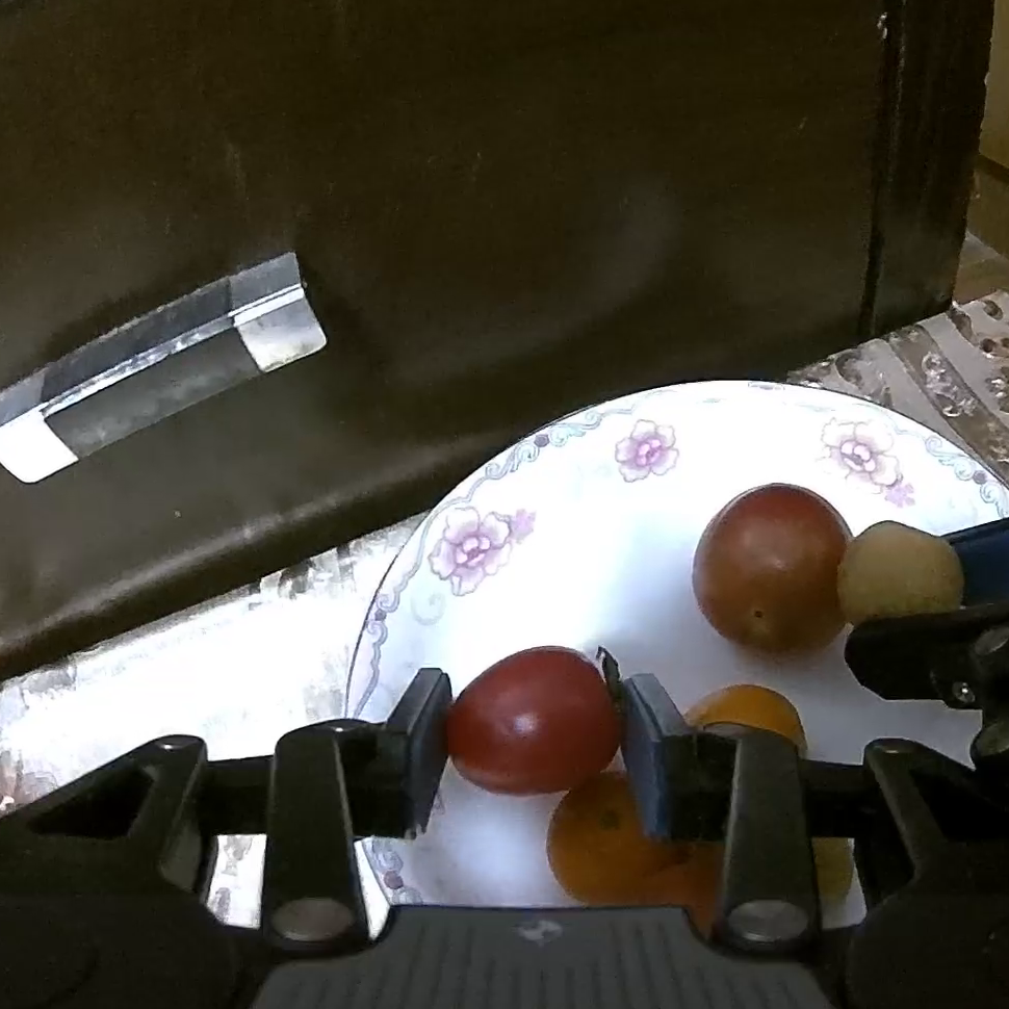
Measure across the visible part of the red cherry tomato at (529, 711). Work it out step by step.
True size ≈ 2.7 cm
Opposite edges: (515, 653), (549, 793)
Size in pixels = √((549 − 515)² + (793 − 653)²) = 144 px
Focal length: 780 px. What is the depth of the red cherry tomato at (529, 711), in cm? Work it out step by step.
Distance = focal length × true size ÷ size in pixels = 780 × 2.7 ÷ 144 = 14.6 cm
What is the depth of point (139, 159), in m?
0.141
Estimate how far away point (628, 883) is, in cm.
14.1
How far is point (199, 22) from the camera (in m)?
0.125
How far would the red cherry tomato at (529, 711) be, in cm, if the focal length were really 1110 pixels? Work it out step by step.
Distance = focal length × true size ÷ size in pixels = 1110 × 2.7 ÷ 144 = 20.8 cm
